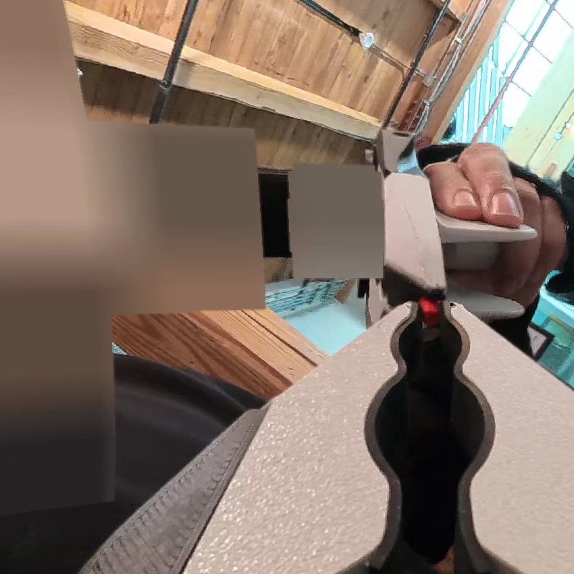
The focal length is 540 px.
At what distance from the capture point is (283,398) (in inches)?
3.89

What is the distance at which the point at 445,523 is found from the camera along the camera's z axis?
1.132ft

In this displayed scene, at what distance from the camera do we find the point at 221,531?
0.243 feet

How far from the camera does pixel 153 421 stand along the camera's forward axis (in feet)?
1.181

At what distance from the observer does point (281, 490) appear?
3.09 inches

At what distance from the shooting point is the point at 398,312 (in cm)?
12.1

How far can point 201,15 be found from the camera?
357.6 centimetres

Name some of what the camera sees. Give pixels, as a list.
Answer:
- red pin (429,312)
